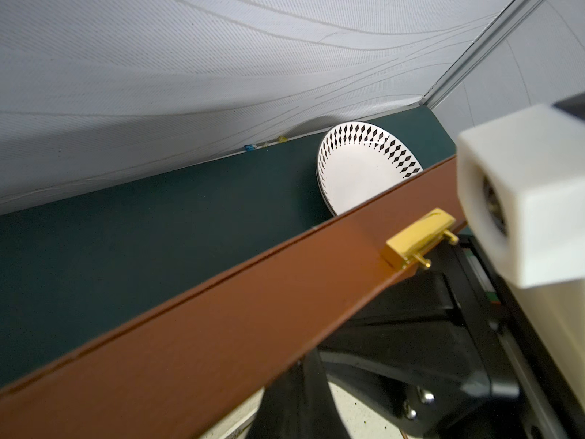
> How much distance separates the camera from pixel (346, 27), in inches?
About 11 inches
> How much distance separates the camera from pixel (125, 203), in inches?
About 11 inches
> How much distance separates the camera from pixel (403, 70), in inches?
About 17 inches
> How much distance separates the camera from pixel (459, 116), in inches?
About 21 inches
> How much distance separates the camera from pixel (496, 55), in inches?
About 18 inches
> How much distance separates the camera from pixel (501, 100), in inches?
About 19 inches
